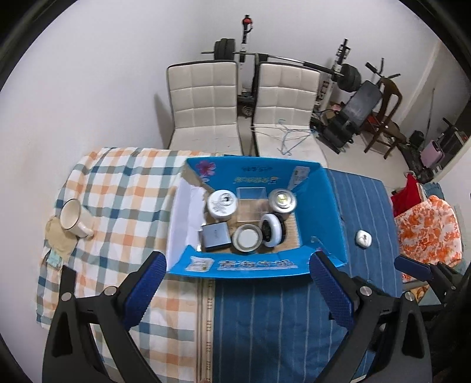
Question: Of the right or left border of the picture, which does the blue box located at (316, 203) sit away from?
Answer: left

Question: Within the frame, could more equal-width items be lined up side by side to the left of the blue box located at (316, 203) than to its right?
Answer: yes

